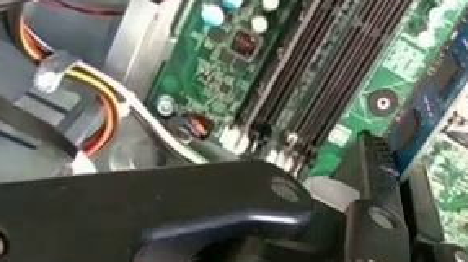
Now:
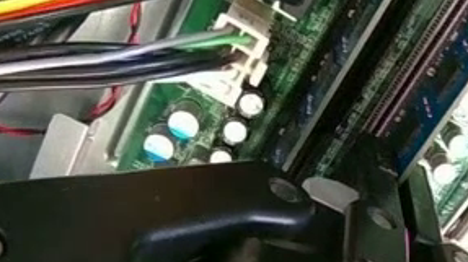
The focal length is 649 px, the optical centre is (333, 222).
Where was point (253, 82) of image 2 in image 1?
out of view
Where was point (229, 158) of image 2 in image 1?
[265, 23]
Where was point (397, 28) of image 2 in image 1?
out of view
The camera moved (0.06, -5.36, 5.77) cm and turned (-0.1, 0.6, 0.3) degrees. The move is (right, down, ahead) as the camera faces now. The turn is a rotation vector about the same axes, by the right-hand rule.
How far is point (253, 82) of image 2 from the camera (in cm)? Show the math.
Same point in image 1: out of view, so can't triangulate
Estimated depth ~ 14.8 cm
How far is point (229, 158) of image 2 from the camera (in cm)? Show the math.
Same point in image 1: (265, 23)
Lens distortion: small
Corrected for the turn = (265, 23) rotated by (0.1, -0.6, -0.3) degrees = (257, 22)
Shift in y = 22 - 158 = -136 px
Pixels from centre = 22 - 222 = -200 px
Depth = (focal length * move down - pixels from centre * move ahead) / shift = (649 * (-5.36) - (-200) * 5.77) / (-136) = (-3478.64 - (-1154)) / (-136) = -2324.64 / (-136) = 17.1 cm
